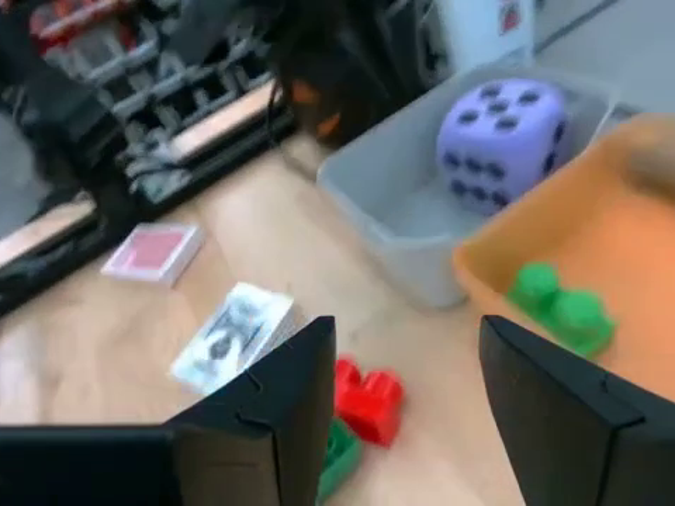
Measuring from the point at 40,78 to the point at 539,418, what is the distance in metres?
0.52

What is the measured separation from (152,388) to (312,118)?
0.29 metres

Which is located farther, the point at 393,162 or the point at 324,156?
the point at 324,156

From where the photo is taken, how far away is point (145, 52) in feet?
6.04

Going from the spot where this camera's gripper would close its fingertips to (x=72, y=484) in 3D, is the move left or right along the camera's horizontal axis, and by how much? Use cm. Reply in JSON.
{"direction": "left", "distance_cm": 3.8}

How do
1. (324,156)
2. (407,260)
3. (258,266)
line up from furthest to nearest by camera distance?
(324,156) → (258,266) → (407,260)

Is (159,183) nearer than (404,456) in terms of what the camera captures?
No

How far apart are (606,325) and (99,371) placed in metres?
0.40

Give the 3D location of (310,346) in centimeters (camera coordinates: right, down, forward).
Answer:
(-0.5, 1.8, 8.5)

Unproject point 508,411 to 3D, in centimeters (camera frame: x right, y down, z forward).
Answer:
(3.4, 3.1, 8.7)

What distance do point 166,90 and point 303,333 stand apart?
6.865ft

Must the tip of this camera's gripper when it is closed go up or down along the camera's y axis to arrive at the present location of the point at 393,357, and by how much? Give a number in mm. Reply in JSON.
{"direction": "down", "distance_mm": 55}

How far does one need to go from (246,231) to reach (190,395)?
182mm

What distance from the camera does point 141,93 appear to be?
1.91m

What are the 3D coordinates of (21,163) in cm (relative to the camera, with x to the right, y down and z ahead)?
(-163.2, -46.2, 242.9)

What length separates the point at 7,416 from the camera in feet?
1.35

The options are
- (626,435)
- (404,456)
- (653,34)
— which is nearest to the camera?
(626,435)

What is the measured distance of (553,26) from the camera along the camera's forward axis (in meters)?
2.11

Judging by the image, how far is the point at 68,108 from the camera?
448mm

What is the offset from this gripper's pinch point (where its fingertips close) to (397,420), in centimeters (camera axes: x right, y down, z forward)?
(2.0, 8.5, 17.0)

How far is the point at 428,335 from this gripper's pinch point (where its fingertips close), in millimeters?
221

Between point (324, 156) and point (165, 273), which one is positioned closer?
point (165, 273)

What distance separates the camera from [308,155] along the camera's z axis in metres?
0.54

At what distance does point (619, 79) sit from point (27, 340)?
1981 millimetres

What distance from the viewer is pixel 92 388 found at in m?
0.40

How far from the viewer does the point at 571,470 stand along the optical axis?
0.214ft

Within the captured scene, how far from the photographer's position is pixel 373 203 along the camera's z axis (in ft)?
1.32
